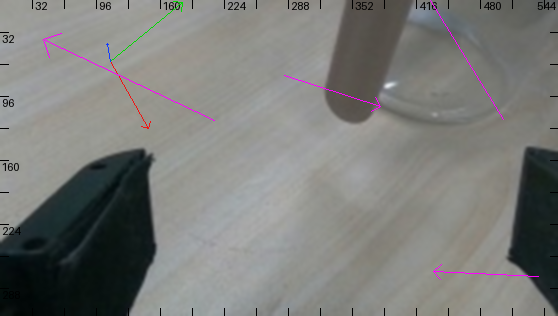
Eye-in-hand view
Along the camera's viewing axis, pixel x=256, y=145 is 174 millimeters out.
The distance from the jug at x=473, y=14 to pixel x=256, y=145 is 84 millimeters.
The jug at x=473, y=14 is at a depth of 150 millimeters.
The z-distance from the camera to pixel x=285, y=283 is 143 millimeters.
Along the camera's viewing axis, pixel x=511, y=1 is 145 millimeters out.
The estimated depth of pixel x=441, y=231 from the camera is 158 millimeters.
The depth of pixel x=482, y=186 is 170 millimeters.
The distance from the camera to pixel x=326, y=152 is 175 millimeters.
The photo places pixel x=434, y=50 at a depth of 163 millimeters.
